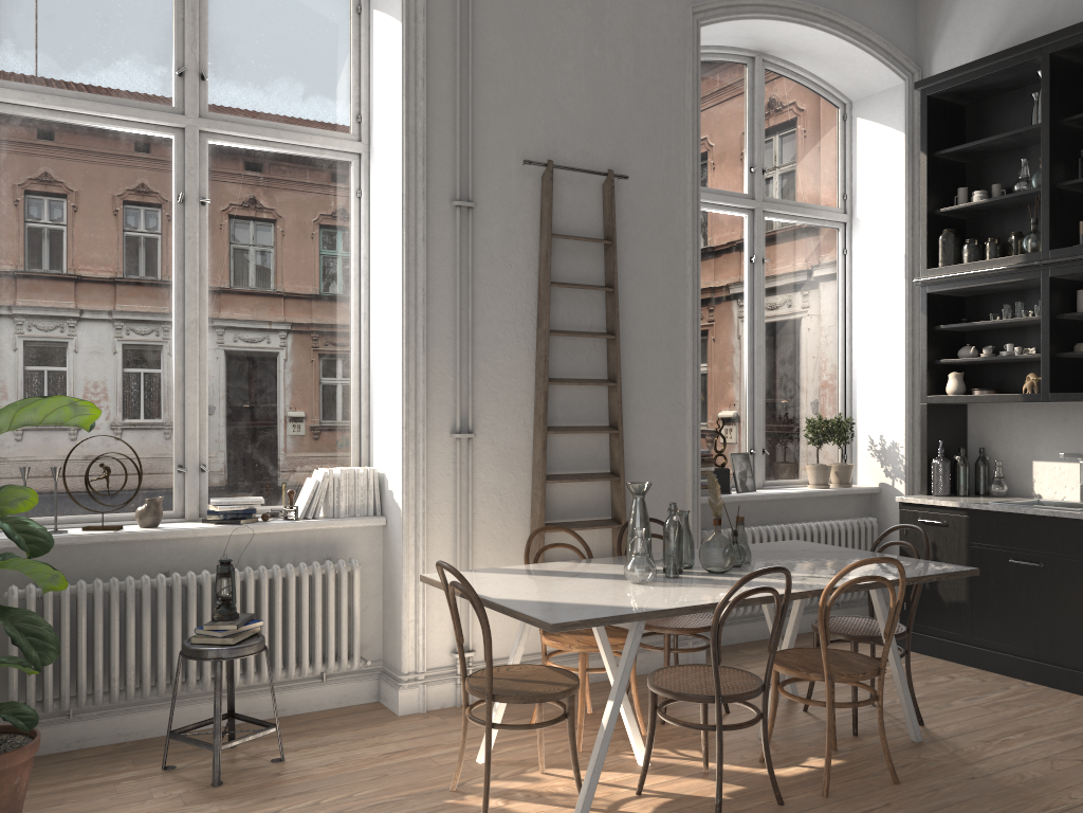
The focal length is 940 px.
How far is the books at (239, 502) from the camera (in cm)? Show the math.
Edge pixels: (209, 504), (264, 501)
True size: about 26.6 cm
Apparent size = sqrt((264 - 209)^2 + (504 - 501)^2) = 55 px
Depth = focal length * true size / apparent size = 940 * 26.6 / 55 = 454.6 cm
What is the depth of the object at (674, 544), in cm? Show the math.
Edge pixels: (673, 502), (673, 577)
True size: about 32.3 cm
Apparent size = 577 - 502 = 75 px
Depth = focal length * true size / apparent size = 940 * 32.3 / 75 = 404.8 cm
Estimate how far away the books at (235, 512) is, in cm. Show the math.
Edge pixels: (207, 513), (256, 512)
True size: about 23.9 cm
Apparent size = sqrt((256 - 207)^2 + (513 - 512)^2) = 49 px
Depth = focal length * true size / apparent size = 940 * 23.9 / 49 = 458.5 cm
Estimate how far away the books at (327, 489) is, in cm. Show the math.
Edge pixels: (327, 469), (327, 518)
True size: about 24.9 cm
Apparent size = 518 - 469 = 49 px
Depth = focal length * true size / apparent size = 940 * 24.9 / 49 = 477.7 cm
